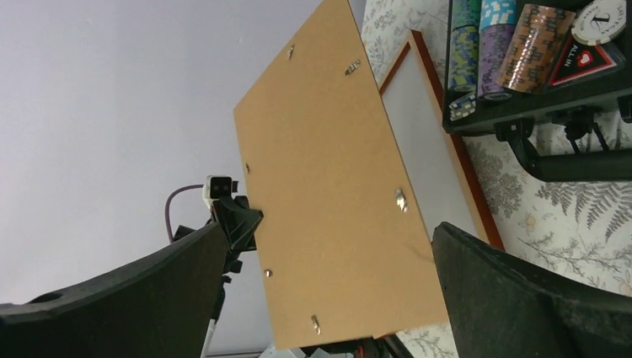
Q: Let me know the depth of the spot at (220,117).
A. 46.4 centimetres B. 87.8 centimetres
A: B. 87.8 centimetres
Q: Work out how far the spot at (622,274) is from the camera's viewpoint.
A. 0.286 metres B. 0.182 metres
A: A. 0.286 metres
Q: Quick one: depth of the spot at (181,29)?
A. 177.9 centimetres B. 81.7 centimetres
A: B. 81.7 centimetres
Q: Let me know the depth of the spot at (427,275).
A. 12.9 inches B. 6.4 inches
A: A. 12.9 inches
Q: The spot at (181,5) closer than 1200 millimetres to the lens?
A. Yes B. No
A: A. Yes
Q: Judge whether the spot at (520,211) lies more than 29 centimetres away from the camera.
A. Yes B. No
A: A. Yes
